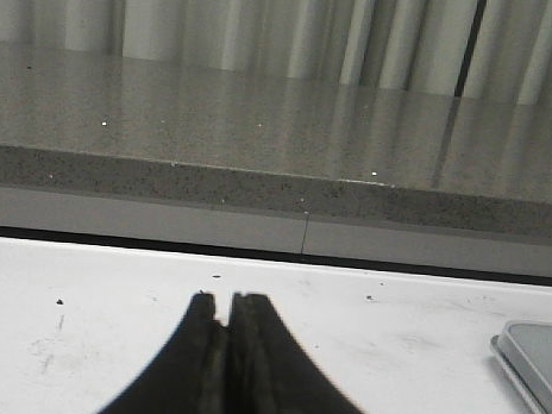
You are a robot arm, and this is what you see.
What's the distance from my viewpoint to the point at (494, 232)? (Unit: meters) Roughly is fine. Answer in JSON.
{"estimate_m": 0.62}

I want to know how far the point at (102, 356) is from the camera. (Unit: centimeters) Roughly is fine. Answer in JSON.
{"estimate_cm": 42}

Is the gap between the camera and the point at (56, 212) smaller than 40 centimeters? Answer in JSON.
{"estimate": false}

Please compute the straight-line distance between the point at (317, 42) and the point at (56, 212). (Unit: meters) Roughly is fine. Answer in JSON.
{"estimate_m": 0.75}

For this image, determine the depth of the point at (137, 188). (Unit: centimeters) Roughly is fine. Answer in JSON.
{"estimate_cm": 57}

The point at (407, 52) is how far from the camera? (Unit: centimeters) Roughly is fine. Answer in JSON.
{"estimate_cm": 120}

